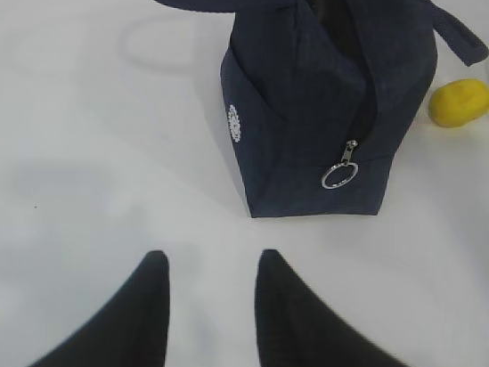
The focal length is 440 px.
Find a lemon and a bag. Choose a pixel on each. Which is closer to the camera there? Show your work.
Lemon: pixel (458, 102), depth ≈ 47.2 cm
Bag: pixel (330, 64), depth ≈ 30.1 cm
Compare the depths: 30.1 < 47.2
Closer to the camera: bag
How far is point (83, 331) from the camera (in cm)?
7.9
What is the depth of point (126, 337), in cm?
7.7
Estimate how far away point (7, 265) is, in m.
0.386
